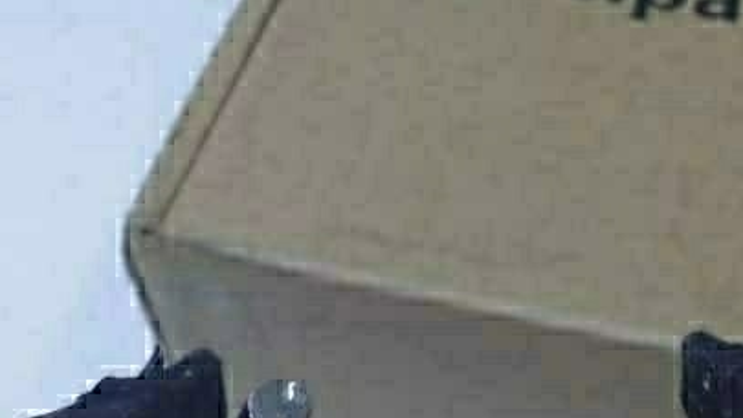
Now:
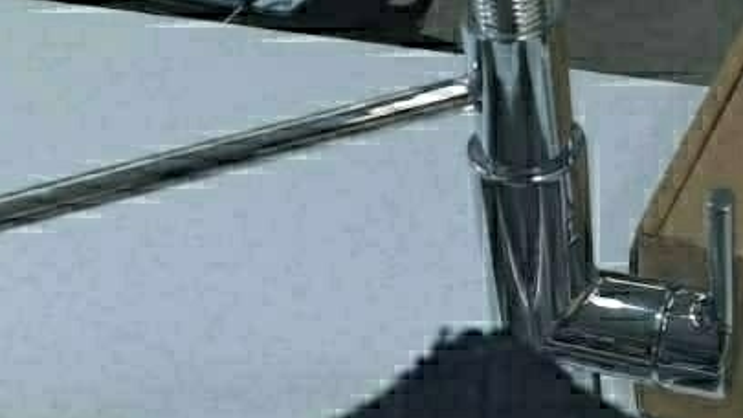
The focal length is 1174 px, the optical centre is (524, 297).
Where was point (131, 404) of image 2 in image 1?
out of view
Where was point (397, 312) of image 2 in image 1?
out of view
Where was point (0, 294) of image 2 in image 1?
out of view
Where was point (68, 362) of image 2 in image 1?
out of view
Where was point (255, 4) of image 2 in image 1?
out of view
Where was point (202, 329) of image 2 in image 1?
out of view
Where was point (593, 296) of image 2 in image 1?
out of view
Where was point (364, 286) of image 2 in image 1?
out of view
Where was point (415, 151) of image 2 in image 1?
out of view
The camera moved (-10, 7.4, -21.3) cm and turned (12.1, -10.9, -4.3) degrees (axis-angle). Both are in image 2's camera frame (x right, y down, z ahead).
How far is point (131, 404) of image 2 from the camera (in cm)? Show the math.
Same point in image 1: out of view, so can't triangulate
Depth ~ 66.3 cm
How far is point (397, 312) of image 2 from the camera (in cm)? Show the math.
Same point in image 1: out of view, so can't triangulate
Depth ~ 69.6 cm
